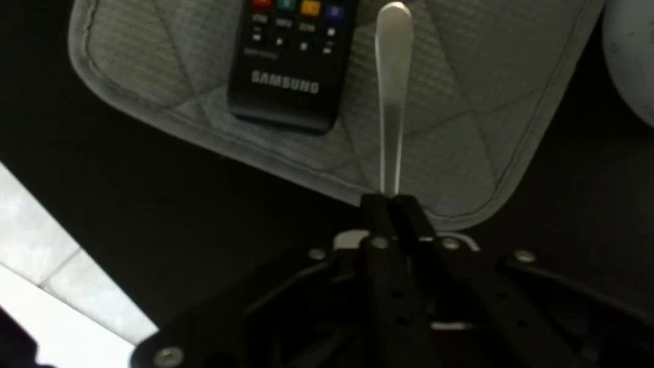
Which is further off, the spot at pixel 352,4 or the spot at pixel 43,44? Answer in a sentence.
Out of the spot at pixel 352,4 and the spot at pixel 43,44, the one further from the camera is the spot at pixel 43,44.
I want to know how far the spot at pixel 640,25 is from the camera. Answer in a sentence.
The spot at pixel 640,25 is at a depth of 17.4 cm.
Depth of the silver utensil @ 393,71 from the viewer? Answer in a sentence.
The distance from the camera to the silver utensil @ 393,71 is 18.0 cm.
